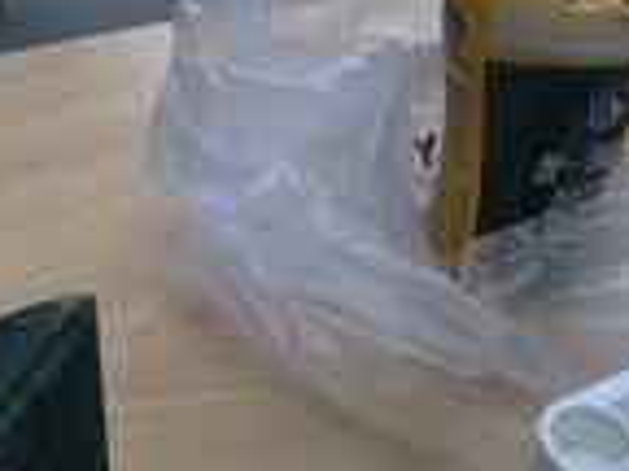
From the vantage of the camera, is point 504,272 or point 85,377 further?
point 504,272

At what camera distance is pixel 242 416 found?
283 mm

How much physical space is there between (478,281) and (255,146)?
7.1cm

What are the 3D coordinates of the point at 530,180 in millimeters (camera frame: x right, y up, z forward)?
(57, 14, 251)

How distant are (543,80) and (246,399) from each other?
129 mm

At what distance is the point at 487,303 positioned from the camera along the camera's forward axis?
0.657 ft

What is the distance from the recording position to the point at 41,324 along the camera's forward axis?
9.1 cm

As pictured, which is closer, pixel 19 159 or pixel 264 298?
pixel 264 298

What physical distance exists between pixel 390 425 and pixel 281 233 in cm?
7.5

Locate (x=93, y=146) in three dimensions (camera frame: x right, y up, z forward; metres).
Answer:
(-0.092, 0.037, 0.399)

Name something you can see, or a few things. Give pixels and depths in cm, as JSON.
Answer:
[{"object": "bottle", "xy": [543, 41], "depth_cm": 22.5}]

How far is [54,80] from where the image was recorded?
44.4cm

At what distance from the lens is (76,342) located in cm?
9.1

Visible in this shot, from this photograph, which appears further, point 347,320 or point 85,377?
point 347,320

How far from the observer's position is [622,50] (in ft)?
0.742

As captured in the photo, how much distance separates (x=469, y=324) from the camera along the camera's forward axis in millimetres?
192

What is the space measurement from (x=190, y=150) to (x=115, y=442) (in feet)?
0.295

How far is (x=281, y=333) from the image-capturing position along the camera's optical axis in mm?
259
